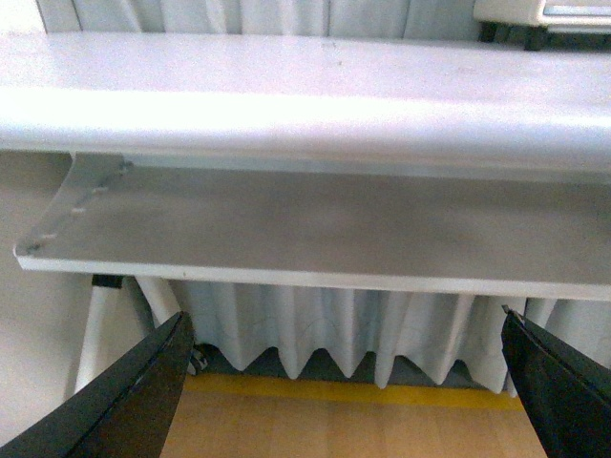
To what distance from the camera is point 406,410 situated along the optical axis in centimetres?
84.1

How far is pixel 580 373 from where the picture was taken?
0.243 ft

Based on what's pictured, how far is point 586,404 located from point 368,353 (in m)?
0.878

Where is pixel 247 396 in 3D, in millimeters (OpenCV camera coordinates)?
(-129, 364, 852)

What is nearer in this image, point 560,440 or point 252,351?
point 560,440

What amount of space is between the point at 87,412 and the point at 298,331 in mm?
807

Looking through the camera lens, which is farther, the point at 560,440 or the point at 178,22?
the point at 178,22

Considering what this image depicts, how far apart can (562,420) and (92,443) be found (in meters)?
0.089

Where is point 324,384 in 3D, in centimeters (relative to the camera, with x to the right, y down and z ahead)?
(4.3, 34.2, 87.0)

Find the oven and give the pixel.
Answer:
(543,12)

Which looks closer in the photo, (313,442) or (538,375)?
(538,375)

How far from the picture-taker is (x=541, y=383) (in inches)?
3.28

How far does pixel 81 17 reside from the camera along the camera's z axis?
0.563 metres

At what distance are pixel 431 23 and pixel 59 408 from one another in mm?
654

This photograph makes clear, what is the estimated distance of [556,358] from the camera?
3.11 inches

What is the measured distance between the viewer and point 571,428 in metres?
0.076

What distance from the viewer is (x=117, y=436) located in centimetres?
6.8

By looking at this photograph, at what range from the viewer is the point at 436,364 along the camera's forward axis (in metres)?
0.847
